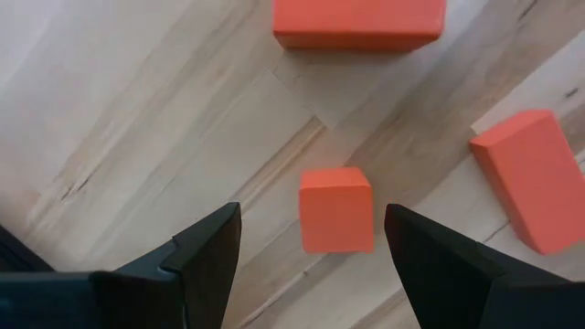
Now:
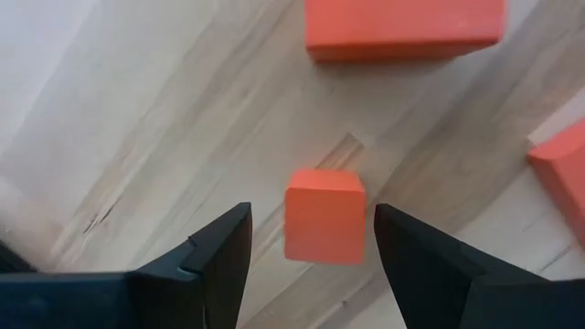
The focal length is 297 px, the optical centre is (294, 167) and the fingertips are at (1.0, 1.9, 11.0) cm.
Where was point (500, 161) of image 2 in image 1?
[446, 147]
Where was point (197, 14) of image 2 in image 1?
out of view
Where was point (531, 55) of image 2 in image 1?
[476, 52]
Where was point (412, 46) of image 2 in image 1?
[368, 37]
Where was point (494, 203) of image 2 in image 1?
[440, 185]
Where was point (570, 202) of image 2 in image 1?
[502, 185]
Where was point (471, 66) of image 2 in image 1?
[423, 60]
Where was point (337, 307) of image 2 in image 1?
[299, 277]
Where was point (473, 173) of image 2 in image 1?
[423, 157]
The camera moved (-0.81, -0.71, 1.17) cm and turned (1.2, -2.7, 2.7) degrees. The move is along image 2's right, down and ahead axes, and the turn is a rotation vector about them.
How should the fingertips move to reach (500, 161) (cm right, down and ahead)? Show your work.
Match in image 1: (446, 147)
Lens distortion: small
Without the rotation = (446, 147) rotated by (-1.2, 2.7, -2.7) degrees = (463, 145)
Disparity in x = 463 − 500 = -37 px
Pixels from centre = 463 − 294 = 169 px
Depth = (focal length × move right − pixels from centre × move ahead) / disparity = (297 × (-0.81) − 169 × 1.17) / (-37) = (-240.57 − 197.73) / (-37) = -438.3 / (-37) = 11.8 cm
Right of the camera = (x − centre x) × depth / focal length = (500 − 294) × 11.8 / 297 = 8.2 cm
Down from the camera = (y − centre y) × depth / focal length = (161 − 167) × 11.8 / 297 = -0.2 cm
Offset = (right, down, depth) − fingertips = (8.2, -0.2, 11.8) − (1.0, 1.9, 11.0) = (7.2, -2.1, 0.8) cm
Between the fingers? no
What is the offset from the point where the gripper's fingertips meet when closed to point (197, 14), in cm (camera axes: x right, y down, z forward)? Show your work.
Match in image 1: out of view, so can't triangulate
Estimated depth ≈ 12.0 cm
Right of the camera = (x − centre x) × depth / focal length = (197 − 294) × 12.0 / 297 = -3.9 cm
Down from the camera = (y − centre y) × depth / focal length = (14 − 167) × 12.0 / 297 = -6.2 cm
Offset = (right, down, depth) − fingertips = (-3.9, -6.2, 12.0) − (1.0, 1.9, 11.0) = (-4.9, -8.1, 1.0) cm
Between the fingers? no
